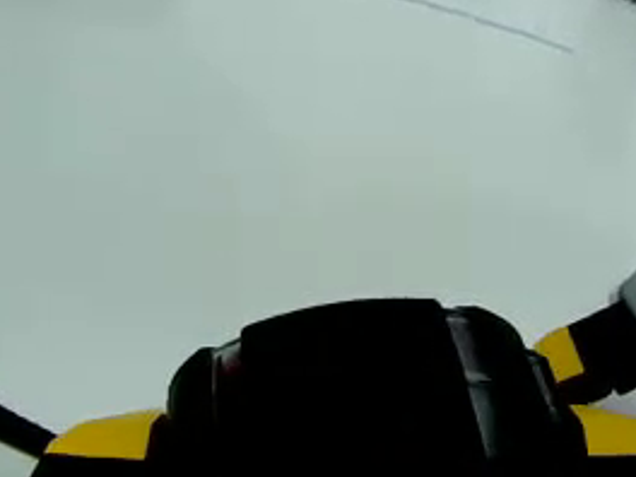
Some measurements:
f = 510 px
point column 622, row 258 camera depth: 26.8 centimetres.
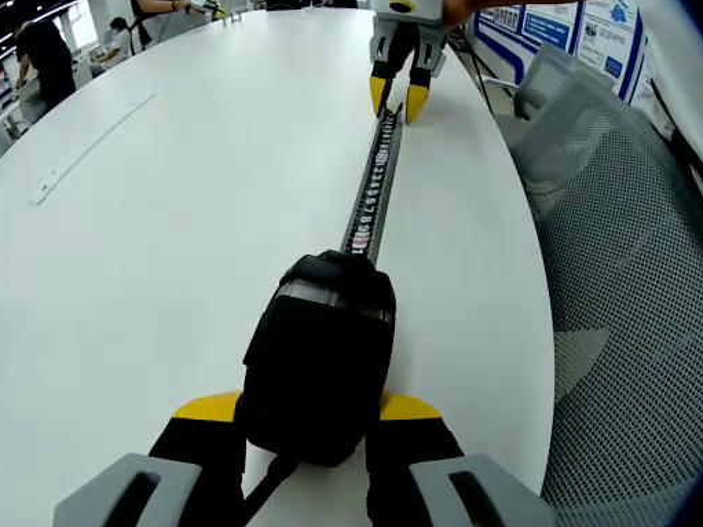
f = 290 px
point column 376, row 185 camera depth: 23.4 centimetres.
